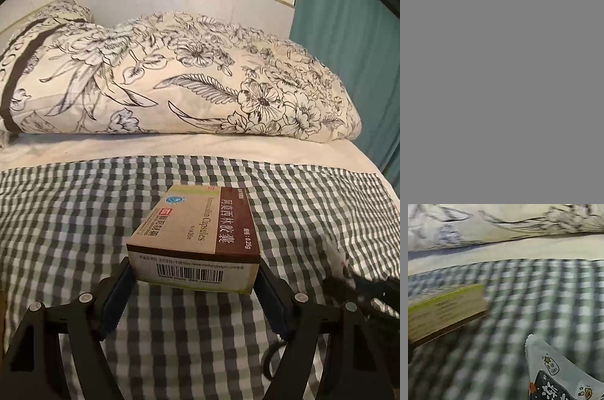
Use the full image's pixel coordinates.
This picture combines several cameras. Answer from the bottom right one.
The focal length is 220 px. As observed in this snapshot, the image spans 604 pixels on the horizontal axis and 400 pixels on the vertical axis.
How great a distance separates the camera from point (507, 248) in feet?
1.114

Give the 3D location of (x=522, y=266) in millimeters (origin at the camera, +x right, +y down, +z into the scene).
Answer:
(19, -44, 278)

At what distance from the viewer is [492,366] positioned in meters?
0.174

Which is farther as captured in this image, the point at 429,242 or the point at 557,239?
the point at 429,242

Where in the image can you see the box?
(429, 316)

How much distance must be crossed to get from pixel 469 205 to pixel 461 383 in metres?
0.273

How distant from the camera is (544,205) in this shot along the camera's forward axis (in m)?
0.301

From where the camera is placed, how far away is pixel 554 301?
21.2 centimetres

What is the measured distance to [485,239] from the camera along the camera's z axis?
0.359 meters

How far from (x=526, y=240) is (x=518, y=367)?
0.234 meters

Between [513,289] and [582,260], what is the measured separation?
89 millimetres

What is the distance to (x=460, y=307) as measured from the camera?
189 mm

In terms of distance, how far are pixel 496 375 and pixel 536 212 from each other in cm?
24.0

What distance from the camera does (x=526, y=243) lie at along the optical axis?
337 millimetres

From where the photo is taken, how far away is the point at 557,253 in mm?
290

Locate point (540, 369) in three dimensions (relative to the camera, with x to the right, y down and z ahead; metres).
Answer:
(0.017, 0.034, 0.107)

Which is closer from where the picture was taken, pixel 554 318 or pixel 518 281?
pixel 554 318

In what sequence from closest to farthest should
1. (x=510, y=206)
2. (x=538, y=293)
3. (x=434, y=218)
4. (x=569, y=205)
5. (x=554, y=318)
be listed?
(x=554, y=318), (x=538, y=293), (x=569, y=205), (x=510, y=206), (x=434, y=218)
